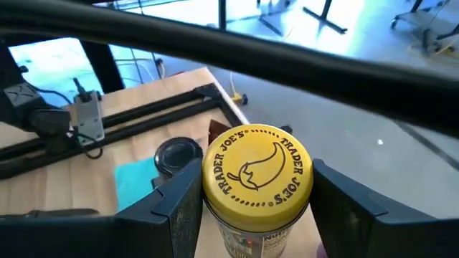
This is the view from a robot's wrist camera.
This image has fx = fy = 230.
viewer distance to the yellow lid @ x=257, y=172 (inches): 4
